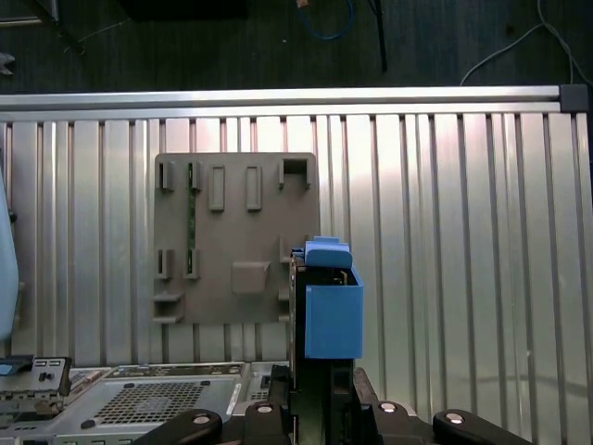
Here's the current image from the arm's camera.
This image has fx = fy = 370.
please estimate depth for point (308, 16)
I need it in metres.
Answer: 1.333 m
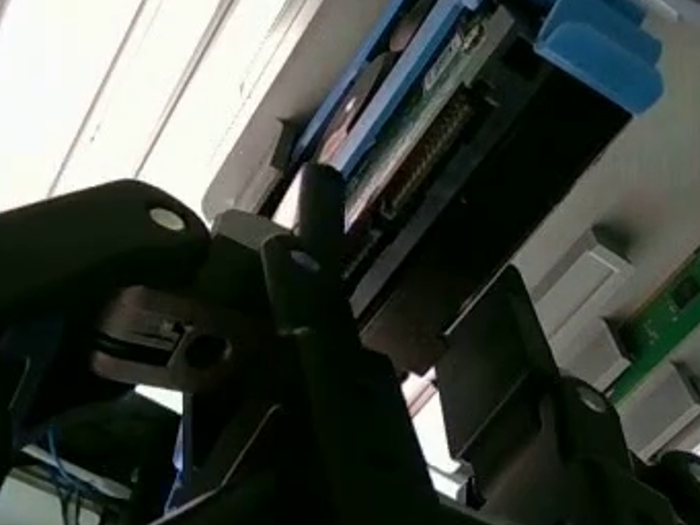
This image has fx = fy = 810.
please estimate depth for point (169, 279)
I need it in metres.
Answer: 0.104 m
